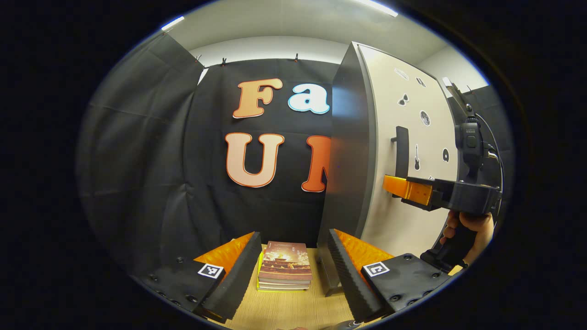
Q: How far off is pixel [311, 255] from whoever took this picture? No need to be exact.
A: Approximately 24 inches
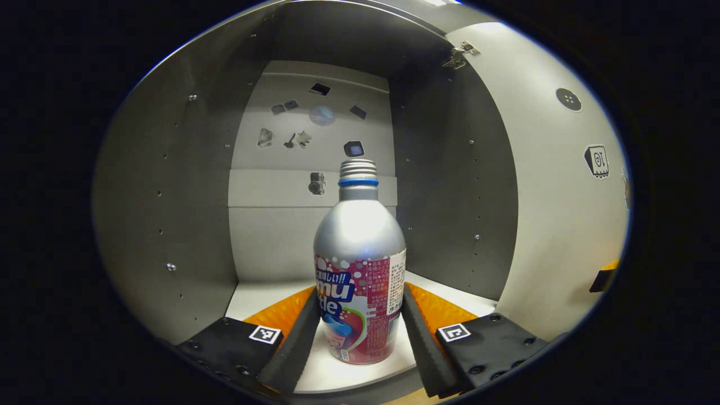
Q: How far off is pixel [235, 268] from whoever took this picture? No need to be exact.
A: Approximately 10 inches
